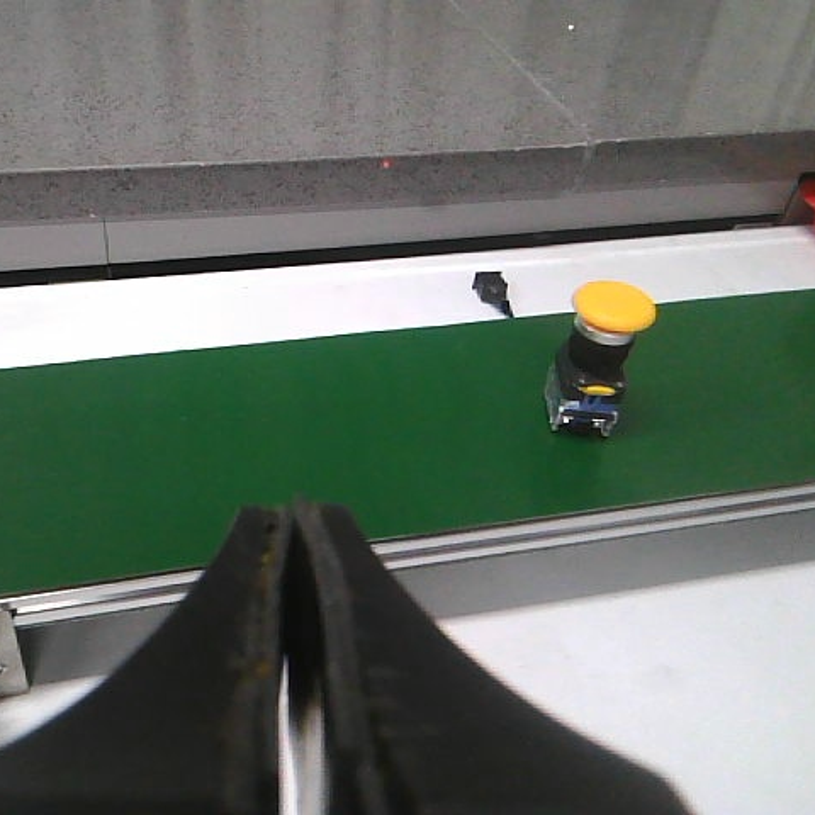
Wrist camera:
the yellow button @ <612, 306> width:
3.6 cm
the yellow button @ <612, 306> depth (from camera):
39.8 cm
